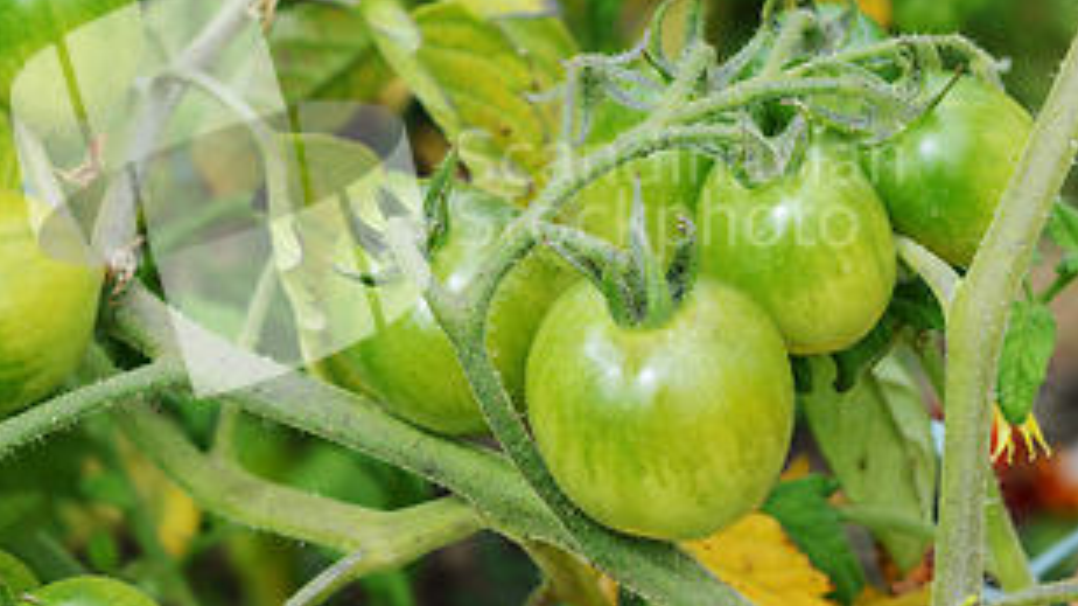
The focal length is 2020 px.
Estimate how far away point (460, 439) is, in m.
0.38
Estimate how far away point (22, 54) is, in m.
0.38
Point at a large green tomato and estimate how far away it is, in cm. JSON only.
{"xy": [663, 411], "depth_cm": 33.0}
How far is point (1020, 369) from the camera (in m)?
0.36
